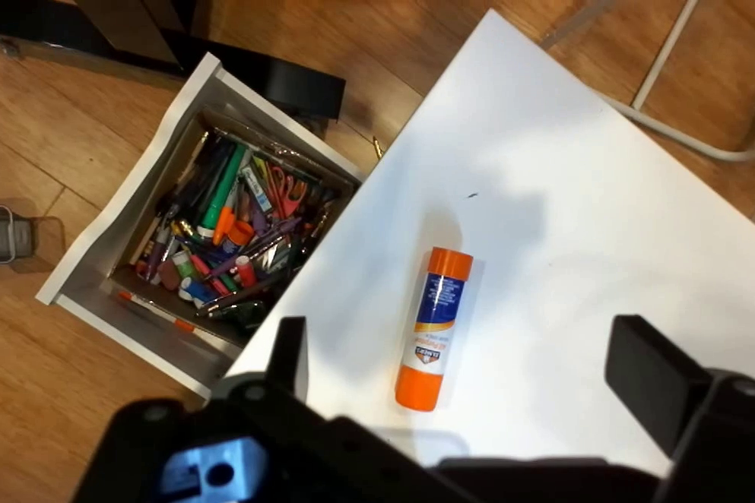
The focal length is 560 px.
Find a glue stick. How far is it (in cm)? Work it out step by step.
Location: (430, 340)
Opposite edges: (412, 409), (452, 251)
Apparent size = √((452 - 412)² + (409 - 251)²) = 163 px
Actual size ≈ 10.4 cm
Depth = focal length · actual size / apparent size = 560 · 10.4 / 163 = 35.7 cm
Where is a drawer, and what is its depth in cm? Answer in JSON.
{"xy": [194, 355], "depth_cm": 73.4}
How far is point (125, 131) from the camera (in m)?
1.06
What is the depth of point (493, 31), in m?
0.36
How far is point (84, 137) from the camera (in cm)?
105.1
